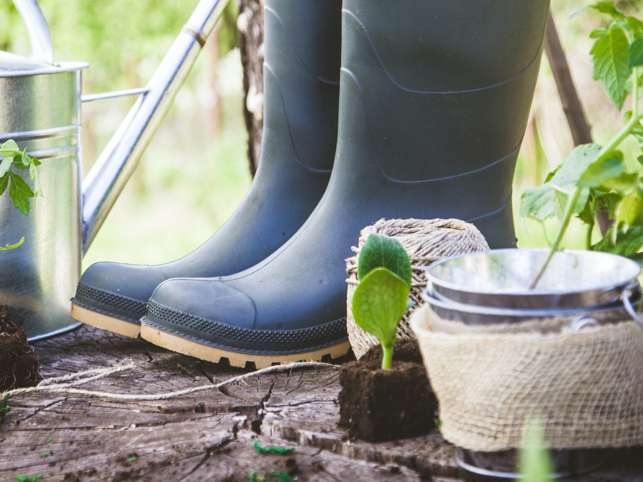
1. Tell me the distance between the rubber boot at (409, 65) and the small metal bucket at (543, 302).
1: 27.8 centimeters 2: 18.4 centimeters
1
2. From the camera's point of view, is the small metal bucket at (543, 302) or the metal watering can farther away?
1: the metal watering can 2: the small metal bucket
1
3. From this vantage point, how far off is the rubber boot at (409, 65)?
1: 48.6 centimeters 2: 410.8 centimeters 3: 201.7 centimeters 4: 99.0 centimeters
4
